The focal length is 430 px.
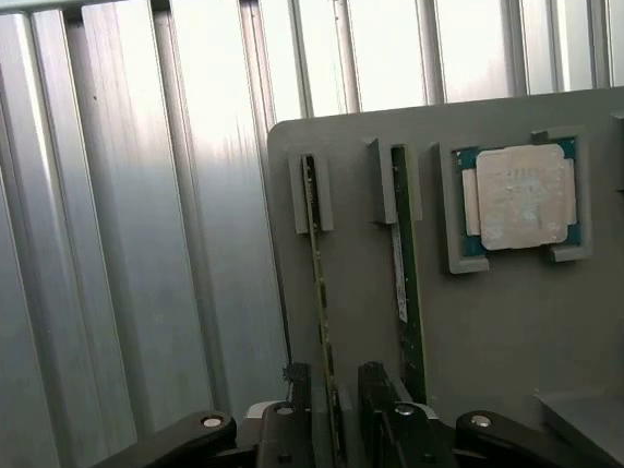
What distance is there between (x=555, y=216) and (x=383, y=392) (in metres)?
0.121

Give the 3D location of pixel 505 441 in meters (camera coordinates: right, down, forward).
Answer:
(0.041, 0.044, 0.089)

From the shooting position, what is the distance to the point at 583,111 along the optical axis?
0.650 ft

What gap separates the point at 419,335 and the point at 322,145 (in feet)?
0.304

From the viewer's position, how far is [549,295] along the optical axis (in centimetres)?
20.2

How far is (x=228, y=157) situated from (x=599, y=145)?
0.568 ft

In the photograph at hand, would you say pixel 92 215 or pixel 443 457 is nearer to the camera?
pixel 443 457

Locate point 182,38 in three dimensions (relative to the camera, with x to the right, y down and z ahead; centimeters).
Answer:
(-6.0, -9.1, 20.1)

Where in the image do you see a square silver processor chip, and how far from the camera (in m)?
(522, 200), 0.185 m

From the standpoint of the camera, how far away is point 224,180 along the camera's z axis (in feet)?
0.672

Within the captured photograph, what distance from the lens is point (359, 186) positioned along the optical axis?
195mm

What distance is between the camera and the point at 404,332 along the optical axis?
0.638 feet

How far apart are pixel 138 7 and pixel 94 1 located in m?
0.021

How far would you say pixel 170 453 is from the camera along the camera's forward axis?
8.4cm

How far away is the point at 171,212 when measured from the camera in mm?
205

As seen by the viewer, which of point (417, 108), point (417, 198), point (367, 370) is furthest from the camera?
point (417, 108)

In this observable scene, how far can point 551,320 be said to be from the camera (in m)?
0.203

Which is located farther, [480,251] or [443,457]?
[480,251]

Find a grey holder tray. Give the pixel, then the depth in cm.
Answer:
[487,348], 20.3 cm
